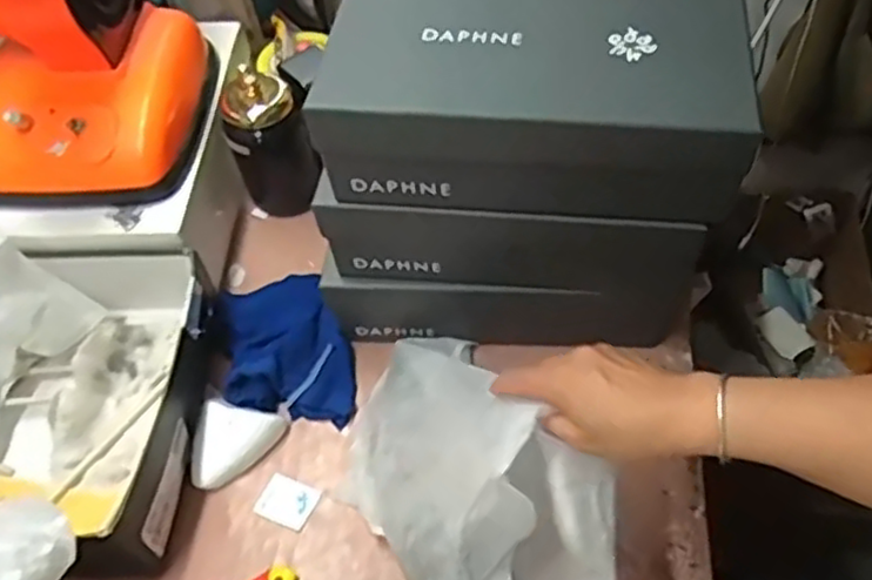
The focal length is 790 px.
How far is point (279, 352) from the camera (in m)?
0.700
